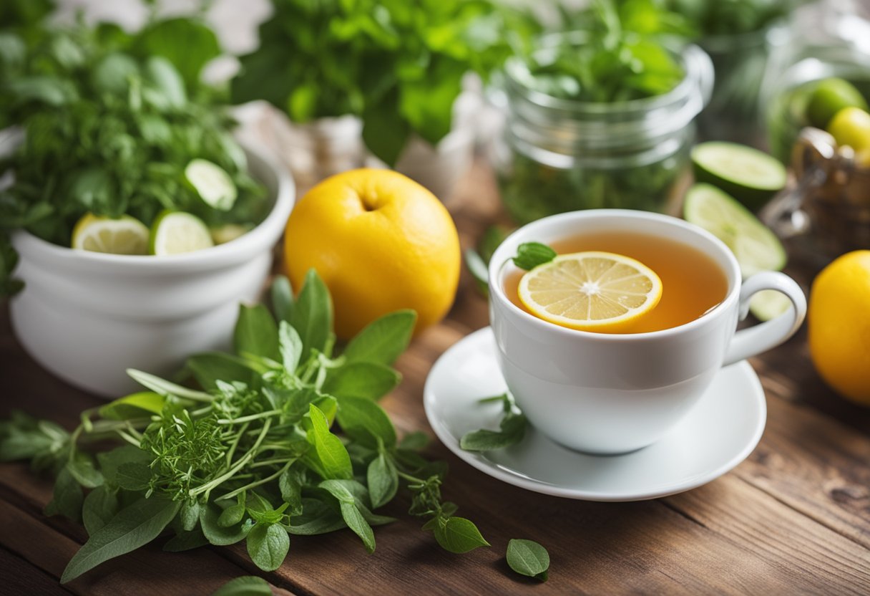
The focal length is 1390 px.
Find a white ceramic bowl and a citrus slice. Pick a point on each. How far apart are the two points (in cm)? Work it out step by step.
White ceramic bowl: pixel (140, 300), depth ≈ 62.7 cm
Citrus slice: pixel (591, 290), depth ≈ 57.7 cm
Difference in the image plane ≈ 19.8 cm
Depth difference = 62.7 − 57.7 = 5.0 cm
Distance = √(difference in the image plane² + depth difference²) = √(19.8² + 5.0²) = 20.4 cm
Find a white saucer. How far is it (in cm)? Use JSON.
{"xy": [590, 473], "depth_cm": 57.6}
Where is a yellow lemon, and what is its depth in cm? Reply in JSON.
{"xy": [375, 248], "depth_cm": 63.2}
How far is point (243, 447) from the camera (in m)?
0.580
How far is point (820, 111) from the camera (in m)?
0.730
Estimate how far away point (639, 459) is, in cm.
58.3
